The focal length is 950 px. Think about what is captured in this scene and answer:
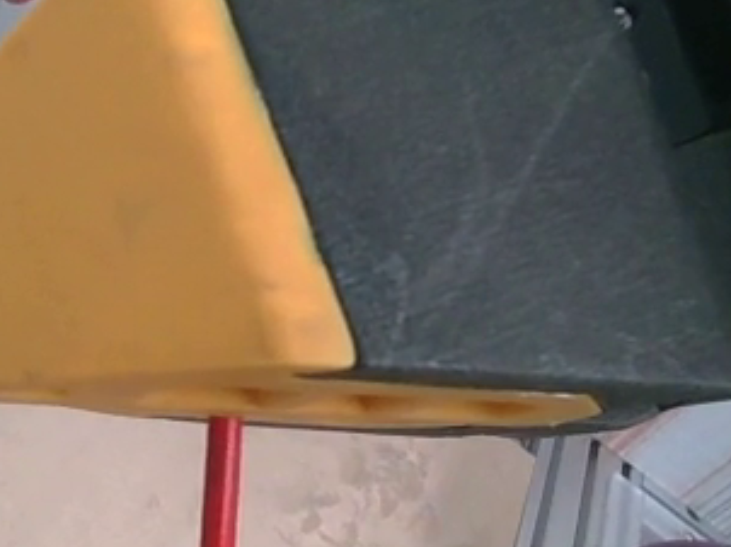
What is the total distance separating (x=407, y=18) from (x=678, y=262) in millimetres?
28

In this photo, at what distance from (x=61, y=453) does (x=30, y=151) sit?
42.2 centimetres

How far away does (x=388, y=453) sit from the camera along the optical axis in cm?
60.8

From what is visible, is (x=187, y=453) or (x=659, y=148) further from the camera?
(x=187, y=453)

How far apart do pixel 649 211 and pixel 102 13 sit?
43mm

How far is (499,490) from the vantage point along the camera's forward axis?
64.9 centimetres

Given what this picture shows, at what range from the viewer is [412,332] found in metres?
0.06

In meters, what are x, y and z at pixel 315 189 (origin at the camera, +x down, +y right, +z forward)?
(-0.005, -0.003, 0.060)

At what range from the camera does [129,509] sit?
45.3cm

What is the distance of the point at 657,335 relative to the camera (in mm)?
74

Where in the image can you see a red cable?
(221, 538)

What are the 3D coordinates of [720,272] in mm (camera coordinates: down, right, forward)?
(0, 30, 87)

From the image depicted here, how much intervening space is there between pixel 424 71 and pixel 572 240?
0.053 feet

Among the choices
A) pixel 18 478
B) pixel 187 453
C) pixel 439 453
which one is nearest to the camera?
pixel 18 478

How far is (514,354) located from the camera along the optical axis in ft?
0.22

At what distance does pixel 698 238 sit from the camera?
0.08 meters

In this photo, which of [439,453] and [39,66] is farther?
[439,453]

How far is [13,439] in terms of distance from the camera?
1.447 ft
